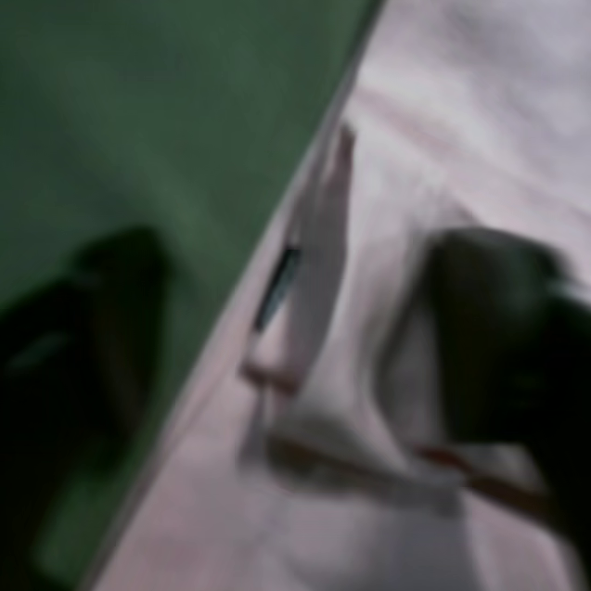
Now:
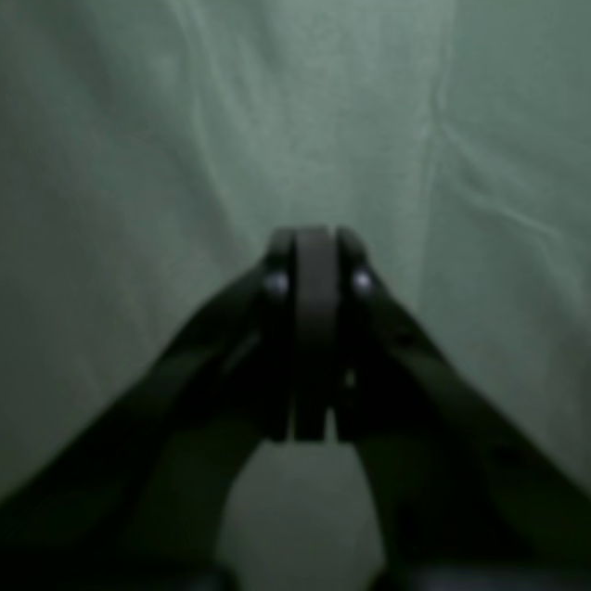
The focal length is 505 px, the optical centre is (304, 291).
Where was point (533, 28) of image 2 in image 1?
out of view
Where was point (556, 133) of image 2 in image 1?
out of view
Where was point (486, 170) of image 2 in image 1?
out of view
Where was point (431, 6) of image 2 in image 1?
out of view
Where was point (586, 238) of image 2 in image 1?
out of view
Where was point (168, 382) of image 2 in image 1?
on the gripper
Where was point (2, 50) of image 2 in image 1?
out of view
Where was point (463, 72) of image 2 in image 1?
out of view
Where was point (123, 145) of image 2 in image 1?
out of view
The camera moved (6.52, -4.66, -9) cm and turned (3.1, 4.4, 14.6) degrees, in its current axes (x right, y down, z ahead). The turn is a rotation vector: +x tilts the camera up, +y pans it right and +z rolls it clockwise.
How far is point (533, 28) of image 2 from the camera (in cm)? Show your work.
Same point in image 1: out of view, so can't triangulate
Estimated depth ≈ 26.9 cm
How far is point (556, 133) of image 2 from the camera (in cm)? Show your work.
Same point in image 1: out of view, so can't triangulate
Estimated depth ≈ 26.4 cm
